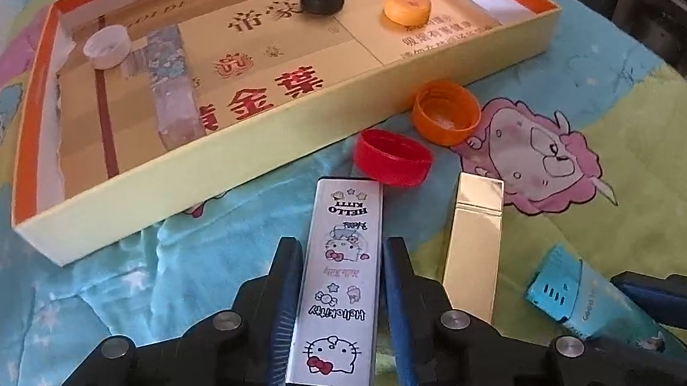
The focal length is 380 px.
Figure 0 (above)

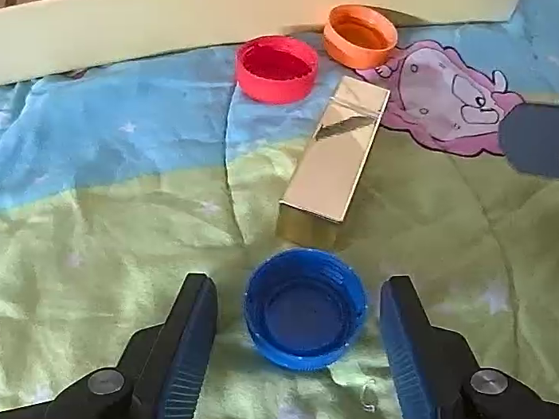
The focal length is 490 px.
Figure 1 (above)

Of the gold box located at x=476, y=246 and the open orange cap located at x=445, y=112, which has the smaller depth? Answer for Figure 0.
gold box
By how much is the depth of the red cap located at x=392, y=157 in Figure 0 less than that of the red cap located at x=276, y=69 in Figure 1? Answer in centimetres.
5.7
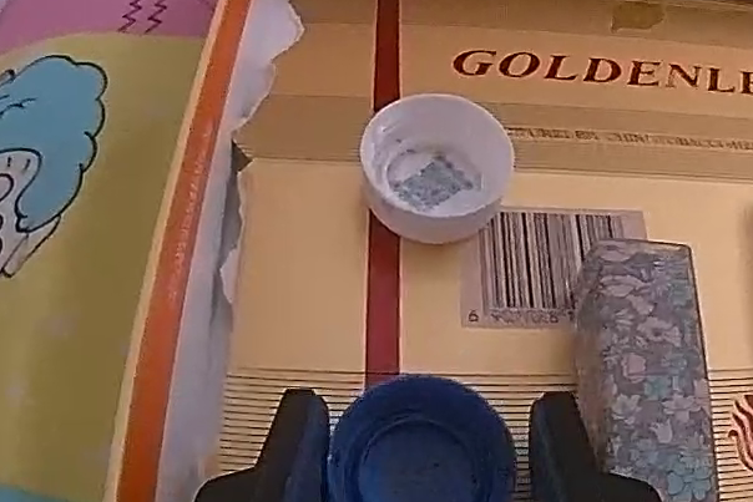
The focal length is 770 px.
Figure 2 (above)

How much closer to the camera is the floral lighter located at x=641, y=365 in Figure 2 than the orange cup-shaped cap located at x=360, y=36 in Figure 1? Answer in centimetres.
8.5
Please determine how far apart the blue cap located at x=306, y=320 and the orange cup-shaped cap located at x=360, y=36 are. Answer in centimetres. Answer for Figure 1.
13.0
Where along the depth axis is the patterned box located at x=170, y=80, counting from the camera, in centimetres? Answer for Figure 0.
16.2
